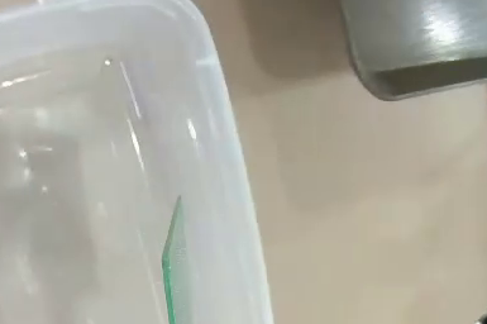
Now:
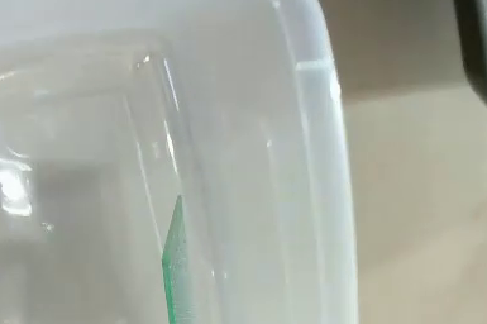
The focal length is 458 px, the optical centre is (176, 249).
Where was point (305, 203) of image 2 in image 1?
[214, 158]
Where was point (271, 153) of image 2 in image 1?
[192, 125]
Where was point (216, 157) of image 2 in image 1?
[167, 131]
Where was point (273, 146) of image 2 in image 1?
[193, 119]
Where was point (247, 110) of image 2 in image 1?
[177, 95]
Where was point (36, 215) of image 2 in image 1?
[34, 179]
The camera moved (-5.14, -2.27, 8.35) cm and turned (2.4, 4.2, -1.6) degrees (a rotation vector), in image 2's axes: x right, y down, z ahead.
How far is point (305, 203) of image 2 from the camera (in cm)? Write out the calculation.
Same point in image 1: (214, 158)
Lens distortion: small
Without the rotation = (214, 158) rotated by (-2.4, -4.2, 1.6) degrees = (182, 179)
Parallax in x = 182 - 305 = -123 px
Pixels from centre = 182 - 176 = 6 px
Depth = (focal length * move right - pixels from centre * move ahead) / parallax = (458 * (-5.14) - 6 * 8.35) / (-123) = (-2354.12 - 50.1) / (-123) = -2404.22 / (-123) = 19.5 cm
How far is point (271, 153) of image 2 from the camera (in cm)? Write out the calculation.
Same point in image 1: (192, 125)
Lens distortion: small
Without the rotation = (192, 125) rotated by (-2.4, -4.2, 1.6) degrees = (162, 145)
Parallax in x = 162 - 271 = -109 px
Pixels from centre = 162 - 176 = -14 px
Depth = (focal length * move right - pixels from centre * move ahead) / parallax = (458 * (-5.14) - (-14) * 8.35) / (-109) = (-2354.12 - (-116.9)) / (-109) = -2237.22 / (-109) = 20.5 cm
